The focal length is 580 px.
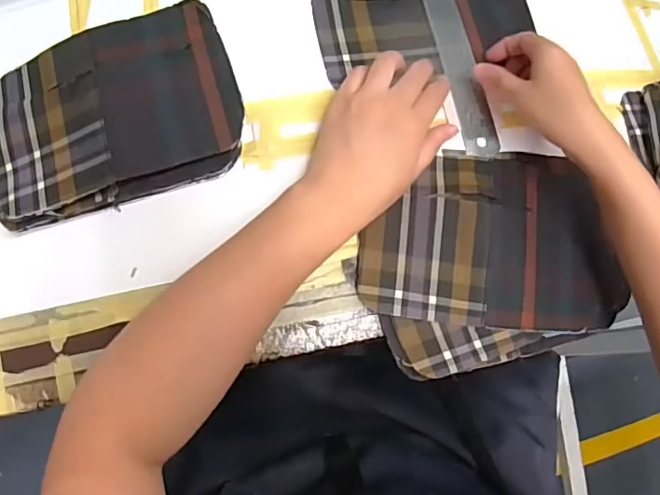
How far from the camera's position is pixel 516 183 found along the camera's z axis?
1.434ft

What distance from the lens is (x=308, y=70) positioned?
0.446 m

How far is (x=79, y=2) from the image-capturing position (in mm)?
440

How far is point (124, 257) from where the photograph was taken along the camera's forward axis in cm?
40.3

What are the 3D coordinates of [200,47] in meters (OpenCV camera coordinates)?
(-0.102, -0.156, 0.422)

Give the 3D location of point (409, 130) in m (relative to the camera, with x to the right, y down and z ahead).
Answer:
(0.056, -0.084, 0.403)

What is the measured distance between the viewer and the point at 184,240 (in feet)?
1.336

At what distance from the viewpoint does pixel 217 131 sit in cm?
41.0

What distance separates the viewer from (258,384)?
66.5cm

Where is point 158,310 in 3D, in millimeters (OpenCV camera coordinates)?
(-108, 38, 348)

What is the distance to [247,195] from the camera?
1.367ft

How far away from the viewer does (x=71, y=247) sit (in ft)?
1.300
